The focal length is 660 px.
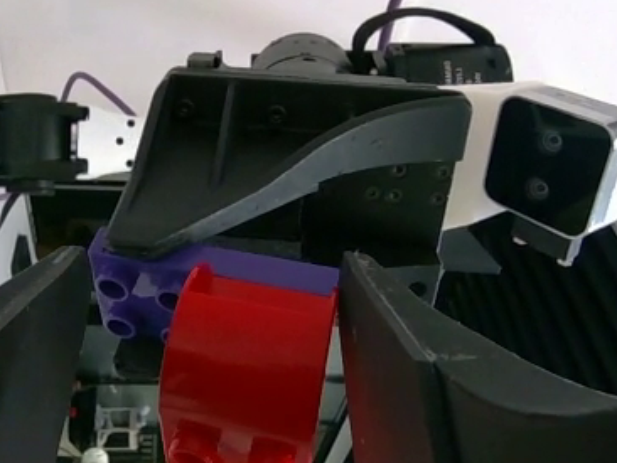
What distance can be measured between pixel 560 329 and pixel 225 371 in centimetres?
308.0

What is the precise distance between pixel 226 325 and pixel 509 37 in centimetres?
85.8

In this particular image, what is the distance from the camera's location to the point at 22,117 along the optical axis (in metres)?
0.535

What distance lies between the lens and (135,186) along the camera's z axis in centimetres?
17.6

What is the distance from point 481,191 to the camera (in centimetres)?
25.8

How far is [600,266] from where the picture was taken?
9.174ft

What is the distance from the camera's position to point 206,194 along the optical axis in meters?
0.180

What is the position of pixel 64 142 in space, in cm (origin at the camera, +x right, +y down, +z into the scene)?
(-21.1, -7.7, 55.1)

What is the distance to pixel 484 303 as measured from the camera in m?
3.614

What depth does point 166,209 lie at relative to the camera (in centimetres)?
17.1

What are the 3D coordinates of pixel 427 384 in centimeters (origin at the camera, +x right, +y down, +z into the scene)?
(1.4, 1.8, 8.0)

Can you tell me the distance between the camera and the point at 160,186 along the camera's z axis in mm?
181

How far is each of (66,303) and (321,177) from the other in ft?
0.304

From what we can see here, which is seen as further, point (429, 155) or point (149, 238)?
point (429, 155)

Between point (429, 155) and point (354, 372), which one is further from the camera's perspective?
point (429, 155)

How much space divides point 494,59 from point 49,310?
0.245 meters

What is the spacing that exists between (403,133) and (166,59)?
2.331 ft

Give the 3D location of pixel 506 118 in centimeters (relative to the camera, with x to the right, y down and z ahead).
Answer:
(7.0, -4.1, 24.5)

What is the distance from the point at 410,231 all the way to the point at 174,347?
0.133 meters

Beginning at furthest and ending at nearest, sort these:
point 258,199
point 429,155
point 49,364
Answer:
1. point 429,155
2. point 258,199
3. point 49,364

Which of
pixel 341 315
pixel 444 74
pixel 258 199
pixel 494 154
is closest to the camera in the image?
pixel 341 315

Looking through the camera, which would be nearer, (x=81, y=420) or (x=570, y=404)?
(x=570, y=404)

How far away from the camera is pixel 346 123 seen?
0.200 m
